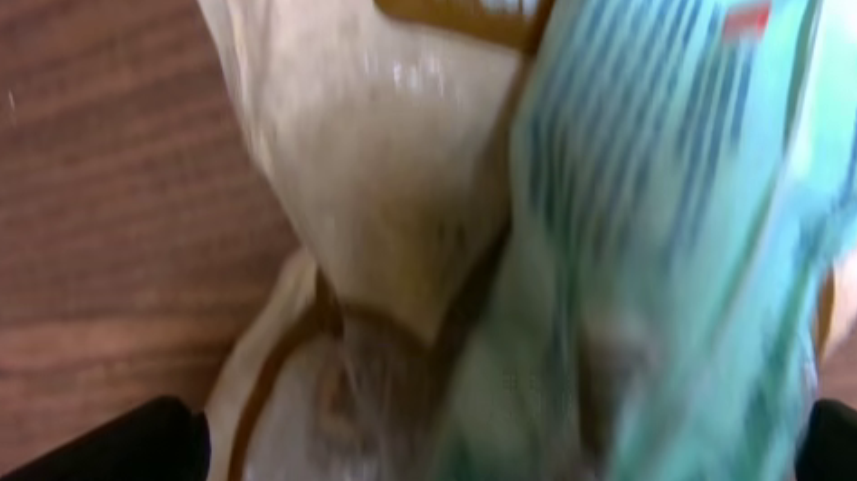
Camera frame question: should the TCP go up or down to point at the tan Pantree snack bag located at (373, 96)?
Up

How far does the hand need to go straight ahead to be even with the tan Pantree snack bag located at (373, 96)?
Approximately 2.3 centimetres

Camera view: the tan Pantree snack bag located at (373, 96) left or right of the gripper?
Left

